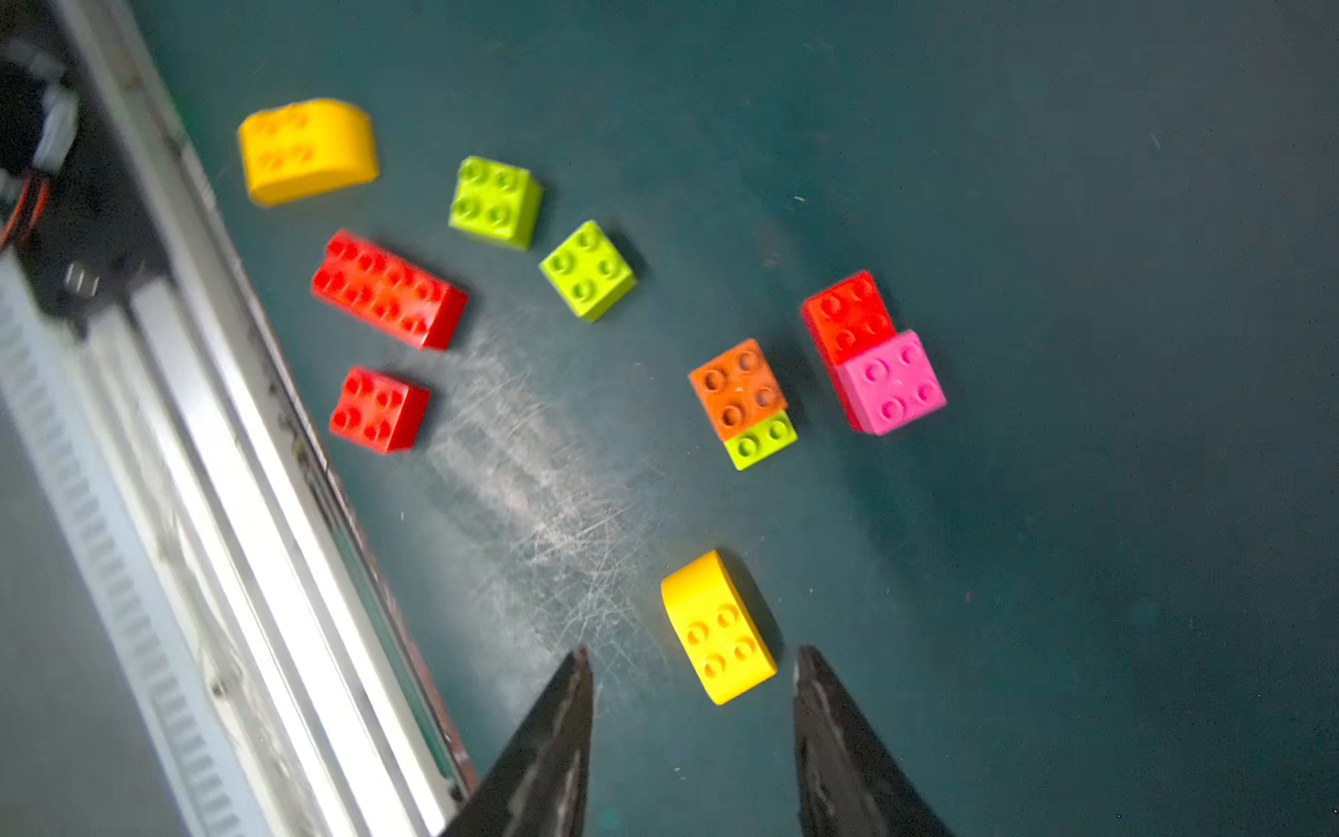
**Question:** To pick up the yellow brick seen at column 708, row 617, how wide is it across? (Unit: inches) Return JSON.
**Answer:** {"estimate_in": 1.3}

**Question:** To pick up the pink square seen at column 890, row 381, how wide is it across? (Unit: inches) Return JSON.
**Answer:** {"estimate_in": 1.4}

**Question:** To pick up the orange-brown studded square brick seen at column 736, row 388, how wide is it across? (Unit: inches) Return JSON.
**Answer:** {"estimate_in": 1.3}

